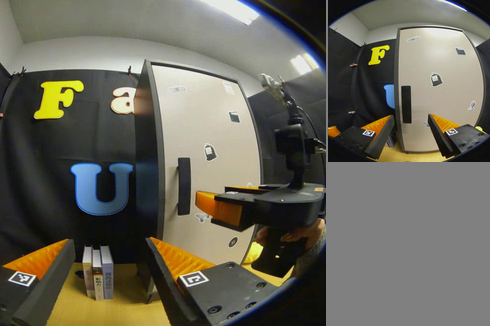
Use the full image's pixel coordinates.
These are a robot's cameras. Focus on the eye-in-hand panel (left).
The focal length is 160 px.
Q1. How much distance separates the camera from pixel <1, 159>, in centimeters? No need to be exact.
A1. about 49 centimeters

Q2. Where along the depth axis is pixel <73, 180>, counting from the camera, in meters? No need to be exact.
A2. about 0.67 meters

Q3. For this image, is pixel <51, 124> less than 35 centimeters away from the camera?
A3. no

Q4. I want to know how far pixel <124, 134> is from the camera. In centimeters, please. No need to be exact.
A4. about 83 centimeters

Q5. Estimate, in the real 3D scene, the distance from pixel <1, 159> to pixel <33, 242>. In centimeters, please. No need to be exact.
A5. about 55 centimeters

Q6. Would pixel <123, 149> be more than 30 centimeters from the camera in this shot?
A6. yes

